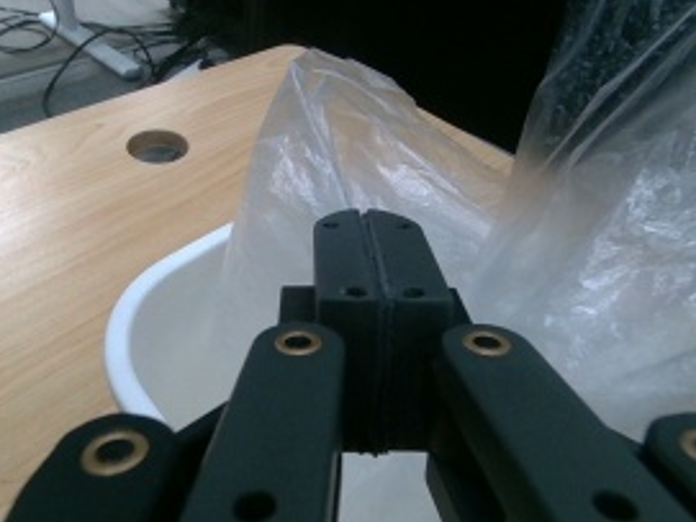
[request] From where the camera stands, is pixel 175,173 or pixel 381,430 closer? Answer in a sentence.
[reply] In the comparison between pixel 175,173 and pixel 381,430, the closer to the camera is pixel 381,430.
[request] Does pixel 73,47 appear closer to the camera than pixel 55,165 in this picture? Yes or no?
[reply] no
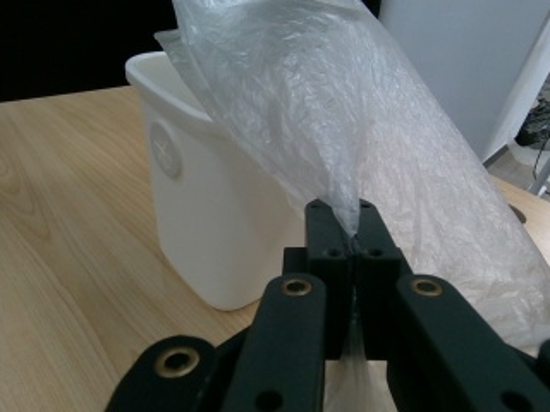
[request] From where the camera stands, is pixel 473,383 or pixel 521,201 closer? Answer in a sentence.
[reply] In the comparison between pixel 473,383 and pixel 521,201, the closer to the camera is pixel 473,383.
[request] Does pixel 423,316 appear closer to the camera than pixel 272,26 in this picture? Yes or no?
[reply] yes
